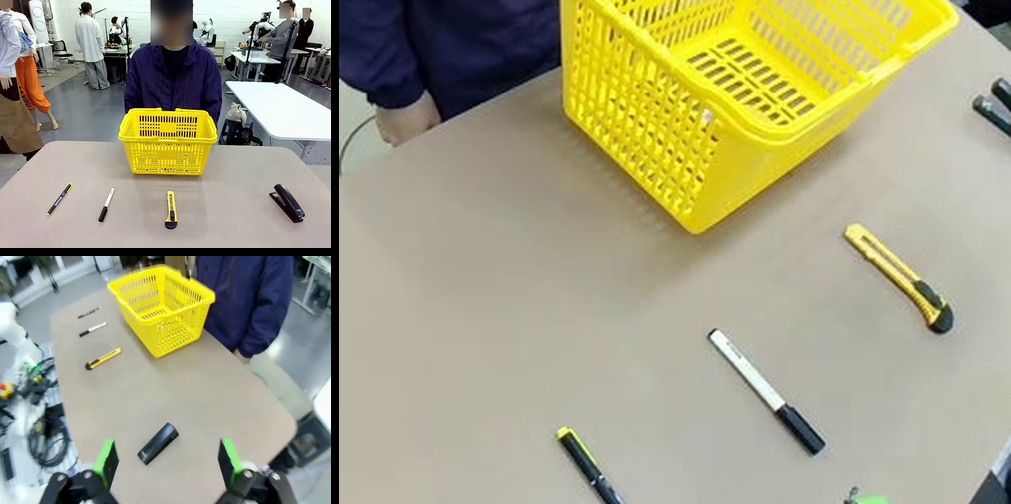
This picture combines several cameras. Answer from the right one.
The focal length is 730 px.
* **the pen seen at (614, 500) camera depth:** 514 mm
* **the marker seen at (769, 389) range from camera:** 605 mm
* **the spot at pixel (523, 363) depth value:** 562 mm
